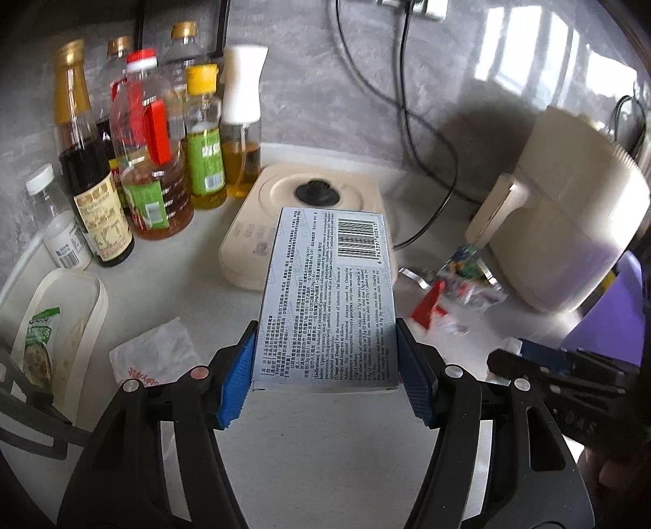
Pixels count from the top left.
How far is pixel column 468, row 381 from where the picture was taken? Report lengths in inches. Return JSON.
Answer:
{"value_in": 2.6}
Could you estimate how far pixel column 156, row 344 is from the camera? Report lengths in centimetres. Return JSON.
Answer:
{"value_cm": 15.5}
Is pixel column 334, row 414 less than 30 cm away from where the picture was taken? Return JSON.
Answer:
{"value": true}
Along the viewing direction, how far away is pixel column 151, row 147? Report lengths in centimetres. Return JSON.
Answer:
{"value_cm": 18.6}
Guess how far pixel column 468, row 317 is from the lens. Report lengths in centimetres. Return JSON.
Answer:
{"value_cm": 24.1}
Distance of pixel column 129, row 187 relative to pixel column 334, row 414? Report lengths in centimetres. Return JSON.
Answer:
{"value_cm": 28.9}
